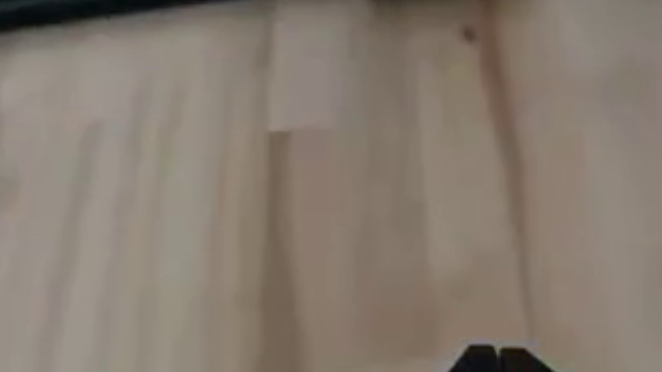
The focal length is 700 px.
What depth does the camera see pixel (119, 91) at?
~48.2cm.
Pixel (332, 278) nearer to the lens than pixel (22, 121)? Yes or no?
Yes.
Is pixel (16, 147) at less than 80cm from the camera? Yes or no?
Yes.
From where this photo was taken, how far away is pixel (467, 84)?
~41.7cm.
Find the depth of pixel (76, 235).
~43.0cm.
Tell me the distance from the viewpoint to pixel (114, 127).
~46.7cm.
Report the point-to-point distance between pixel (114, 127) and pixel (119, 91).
~2.8cm.
